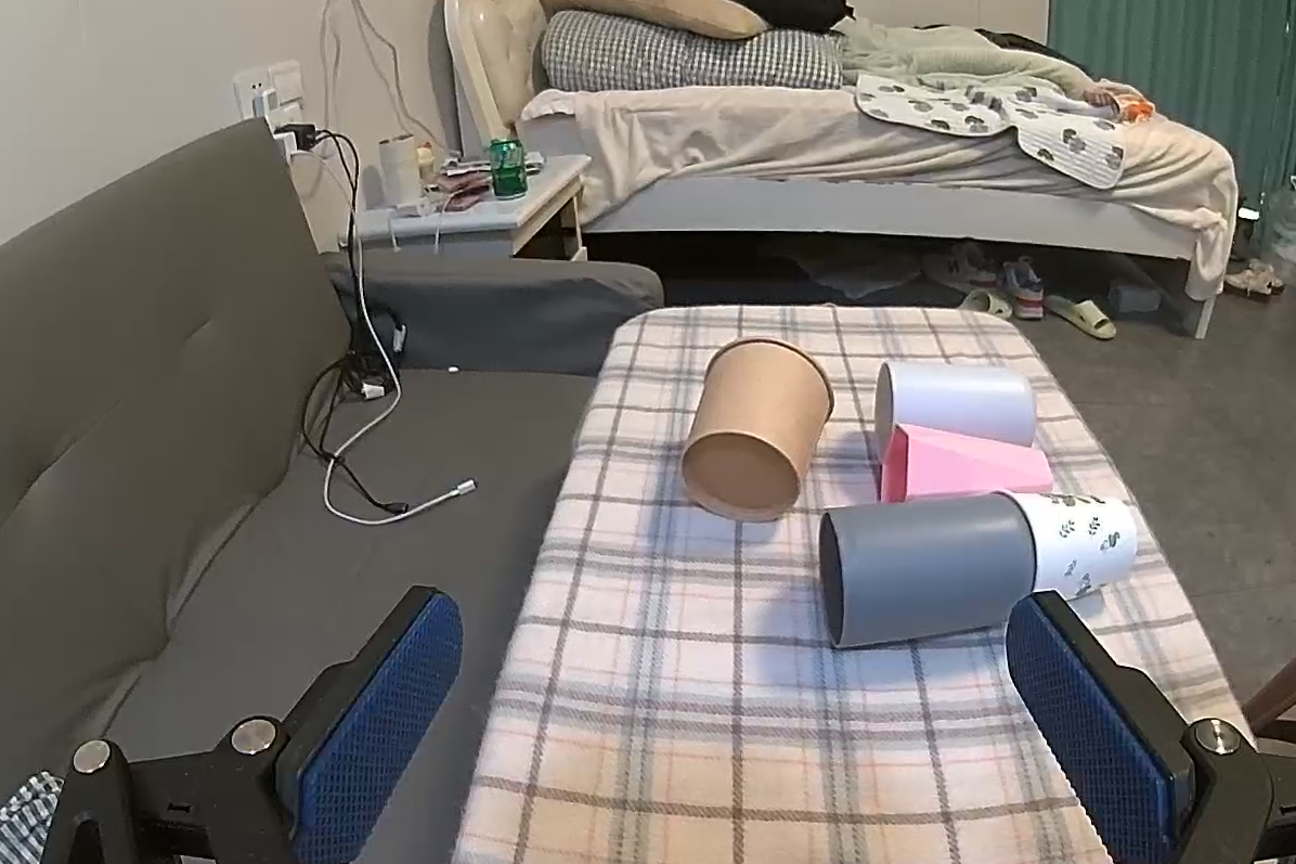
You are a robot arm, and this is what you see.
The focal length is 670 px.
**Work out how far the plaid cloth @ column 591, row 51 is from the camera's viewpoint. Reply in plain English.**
The plaid cloth @ column 591, row 51 appears at a camera distance of 1603 mm.

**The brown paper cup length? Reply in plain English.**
Judging from the image, the brown paper cup is about 115 mm long.

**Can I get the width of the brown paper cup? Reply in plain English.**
Measured across, the brown paper cup comes to 74 mm.

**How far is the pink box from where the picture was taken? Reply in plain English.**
The camera is separated from the pink box by 362 mm.

